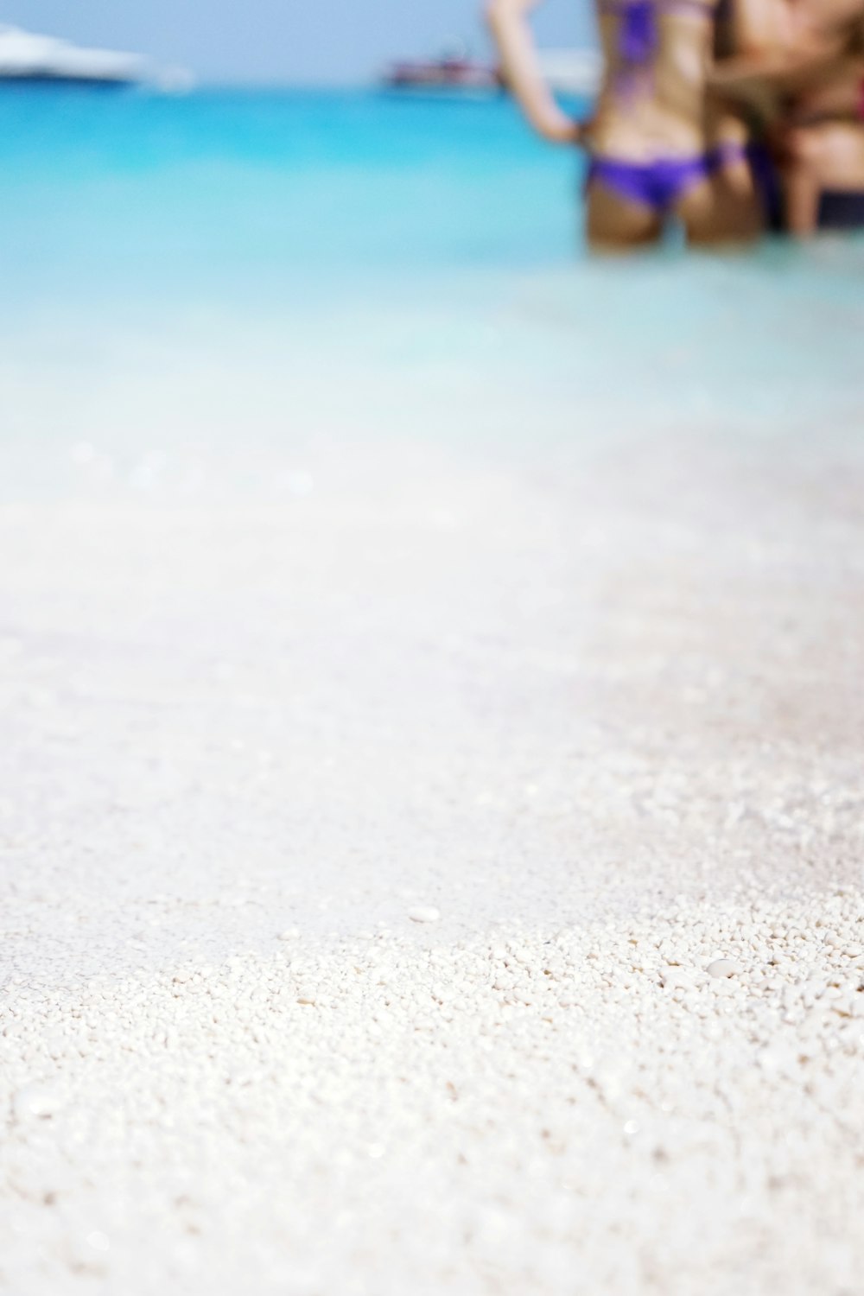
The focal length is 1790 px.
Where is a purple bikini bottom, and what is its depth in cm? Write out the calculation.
Position in the image: (658, 176)
Edge pixels: (586, 186), (744, 155)
Apparent size = √((744 − 586)² + (186 − 155)²) = 161 px
Real size ≈ 34.0 cm
Distance = focal length × real size ÷ apparent size = 1790 × 34.0 ÷ 161 = 378.0 cm
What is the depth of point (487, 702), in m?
2.006
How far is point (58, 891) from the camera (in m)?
1.819
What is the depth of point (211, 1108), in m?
1.688
